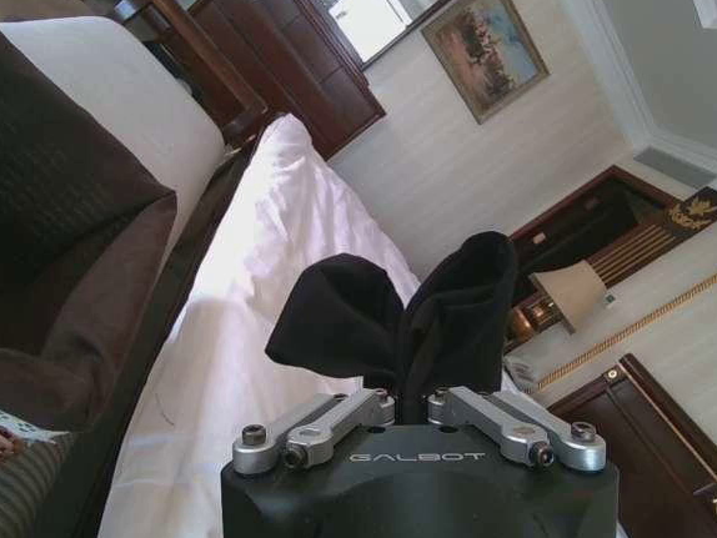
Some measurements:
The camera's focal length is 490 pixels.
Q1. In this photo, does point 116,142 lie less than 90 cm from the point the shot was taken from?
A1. yes

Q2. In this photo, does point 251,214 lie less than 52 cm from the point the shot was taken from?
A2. no

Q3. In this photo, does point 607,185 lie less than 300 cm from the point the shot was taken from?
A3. no

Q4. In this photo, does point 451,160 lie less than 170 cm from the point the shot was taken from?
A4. no

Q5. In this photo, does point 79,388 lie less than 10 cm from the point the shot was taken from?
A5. no

